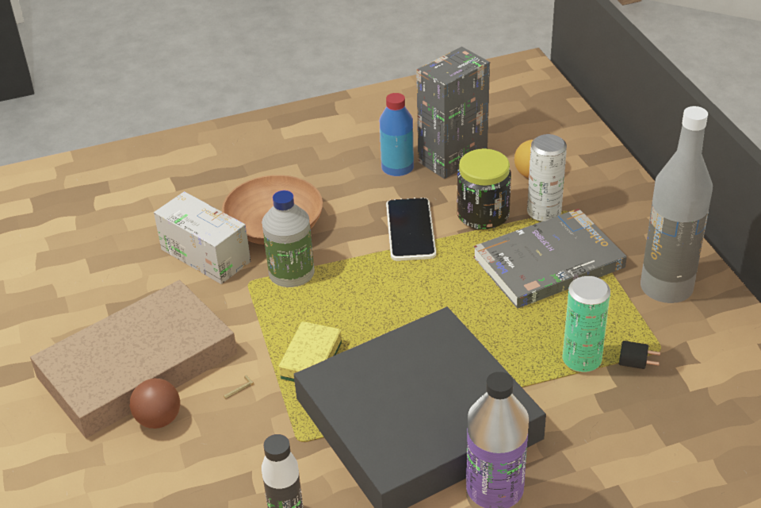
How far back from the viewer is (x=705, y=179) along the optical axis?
1.57m

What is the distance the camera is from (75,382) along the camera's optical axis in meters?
1.56

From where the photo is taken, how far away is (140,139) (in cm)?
204.6

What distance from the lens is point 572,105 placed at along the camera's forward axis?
2076mm

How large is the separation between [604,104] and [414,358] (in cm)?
75.2

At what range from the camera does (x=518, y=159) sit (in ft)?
6.22

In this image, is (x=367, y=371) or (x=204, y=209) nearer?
(x=367, y=371)

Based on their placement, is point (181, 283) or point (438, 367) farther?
point (181, 283)

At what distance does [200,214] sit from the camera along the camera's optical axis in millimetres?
1765

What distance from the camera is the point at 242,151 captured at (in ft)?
6.59

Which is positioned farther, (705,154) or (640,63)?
(640,63)

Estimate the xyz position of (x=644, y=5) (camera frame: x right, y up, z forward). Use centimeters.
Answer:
(89.9, 84.5, 404.4)

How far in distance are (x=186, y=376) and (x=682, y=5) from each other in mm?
2926

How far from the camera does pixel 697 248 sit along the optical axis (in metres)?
1.64

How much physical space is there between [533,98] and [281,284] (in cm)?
63.2

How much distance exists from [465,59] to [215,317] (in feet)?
1.89

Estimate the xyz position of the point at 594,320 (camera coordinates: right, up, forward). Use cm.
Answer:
(27.6, -8.5, 152.8)
